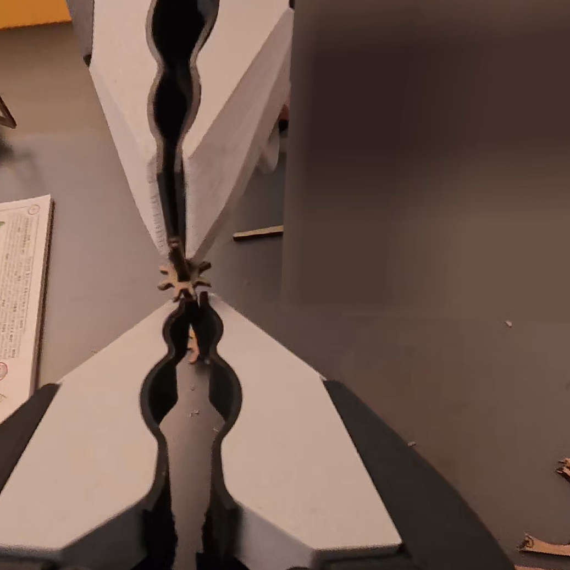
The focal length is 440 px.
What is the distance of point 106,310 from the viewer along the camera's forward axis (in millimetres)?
182

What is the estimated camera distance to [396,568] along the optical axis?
0.06 metres

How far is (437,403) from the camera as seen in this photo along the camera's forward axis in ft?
0.57

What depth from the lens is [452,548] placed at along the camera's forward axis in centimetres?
6.6
